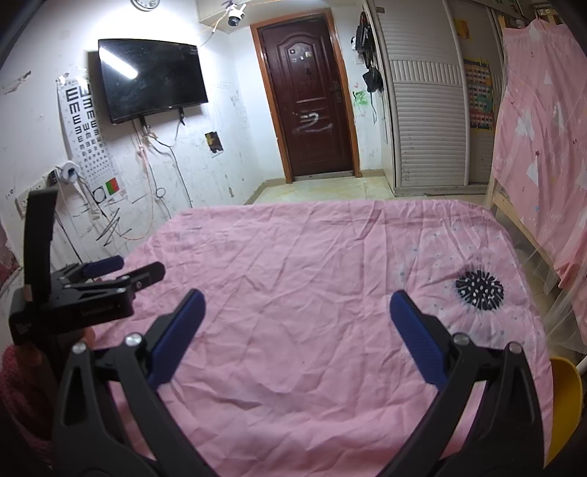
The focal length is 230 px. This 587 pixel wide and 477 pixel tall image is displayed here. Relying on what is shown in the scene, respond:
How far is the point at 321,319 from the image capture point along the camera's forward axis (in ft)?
0.57

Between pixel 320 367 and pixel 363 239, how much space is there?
0.504 ft

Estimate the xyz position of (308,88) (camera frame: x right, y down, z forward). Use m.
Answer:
(0.129, -1.615, 2.191)

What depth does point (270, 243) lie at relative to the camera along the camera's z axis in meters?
0.28

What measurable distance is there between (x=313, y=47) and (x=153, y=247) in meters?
2.65

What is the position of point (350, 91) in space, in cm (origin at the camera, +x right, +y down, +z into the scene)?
(56.7, -148.5, 203.0)

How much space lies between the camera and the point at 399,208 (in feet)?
0.91

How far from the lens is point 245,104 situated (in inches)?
90.25

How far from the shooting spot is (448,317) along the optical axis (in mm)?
140

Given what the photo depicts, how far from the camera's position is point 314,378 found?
130 millimetres

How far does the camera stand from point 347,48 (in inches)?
68.43

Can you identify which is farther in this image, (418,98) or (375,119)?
(375,119)

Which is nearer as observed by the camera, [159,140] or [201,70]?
[159,140]

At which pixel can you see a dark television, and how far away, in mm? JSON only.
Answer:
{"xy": [152, 79], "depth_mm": 948}

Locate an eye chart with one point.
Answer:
(86,136)

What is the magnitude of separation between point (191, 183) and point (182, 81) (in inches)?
30.98

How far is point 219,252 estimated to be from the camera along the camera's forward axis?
288mm

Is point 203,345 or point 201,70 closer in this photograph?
point 203,345

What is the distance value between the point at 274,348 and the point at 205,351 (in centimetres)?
6.1
